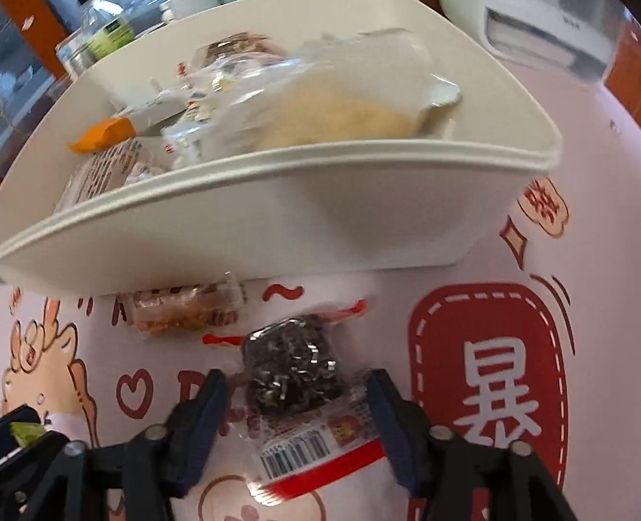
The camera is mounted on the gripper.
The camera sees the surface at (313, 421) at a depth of one hundred fourteen millimetres.
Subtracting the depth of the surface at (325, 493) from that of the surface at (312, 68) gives thirty-six millimetres.
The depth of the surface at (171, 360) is one hundred thirty-two millimetres.
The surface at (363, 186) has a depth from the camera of seventy-six millimetres.
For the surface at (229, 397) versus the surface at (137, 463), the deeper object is the surface at (229, 397).
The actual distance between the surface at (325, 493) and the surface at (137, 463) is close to eighty-six millimetres.
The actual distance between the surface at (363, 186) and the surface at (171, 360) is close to one hundred twenty-seven millimetres.
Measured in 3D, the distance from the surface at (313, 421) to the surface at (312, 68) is one hundred seventy-six millimetres.
